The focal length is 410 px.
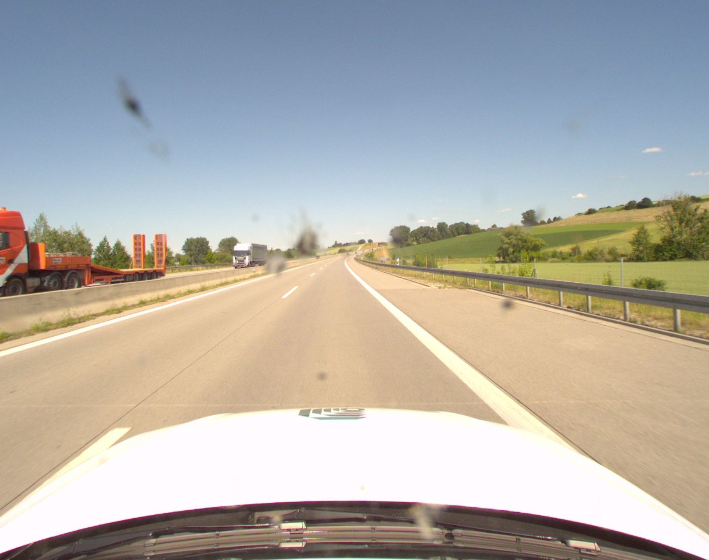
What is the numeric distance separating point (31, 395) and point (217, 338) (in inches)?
135

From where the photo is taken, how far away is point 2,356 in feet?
20.8

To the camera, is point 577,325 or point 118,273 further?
point 118,273

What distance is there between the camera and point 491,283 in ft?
59.4

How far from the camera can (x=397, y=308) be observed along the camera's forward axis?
12.2 metres

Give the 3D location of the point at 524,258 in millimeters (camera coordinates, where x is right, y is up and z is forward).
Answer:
(11170, 1466, 27762)

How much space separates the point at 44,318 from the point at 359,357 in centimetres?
763

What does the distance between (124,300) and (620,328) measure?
43.6 feet

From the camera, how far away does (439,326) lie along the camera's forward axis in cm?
907

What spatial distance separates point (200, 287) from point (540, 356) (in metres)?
17.0

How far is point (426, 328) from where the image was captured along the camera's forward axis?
892 cm

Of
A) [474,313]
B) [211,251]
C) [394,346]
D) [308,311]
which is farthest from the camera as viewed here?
[211,251]

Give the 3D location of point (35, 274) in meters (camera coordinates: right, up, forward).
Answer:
(-14.19, 0.25, 17.03)

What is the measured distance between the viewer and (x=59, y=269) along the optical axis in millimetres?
18755

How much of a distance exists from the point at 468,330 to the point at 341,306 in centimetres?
503

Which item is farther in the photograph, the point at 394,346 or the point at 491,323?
the point at 491,323

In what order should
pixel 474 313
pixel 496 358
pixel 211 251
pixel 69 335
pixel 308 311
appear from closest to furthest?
1. pixel 496 358
2. pixel 69 335
3. pixel 474 313
4. pixel 308 311
5. pixel 211 251

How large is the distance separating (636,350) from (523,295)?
8023 mm

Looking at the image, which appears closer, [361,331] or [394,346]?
[394,346]

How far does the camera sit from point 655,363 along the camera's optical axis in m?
5.99

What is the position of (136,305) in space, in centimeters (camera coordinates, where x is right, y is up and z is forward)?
(-728, -82, 1306)

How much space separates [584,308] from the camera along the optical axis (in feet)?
37.6

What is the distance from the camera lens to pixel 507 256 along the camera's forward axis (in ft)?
97.6
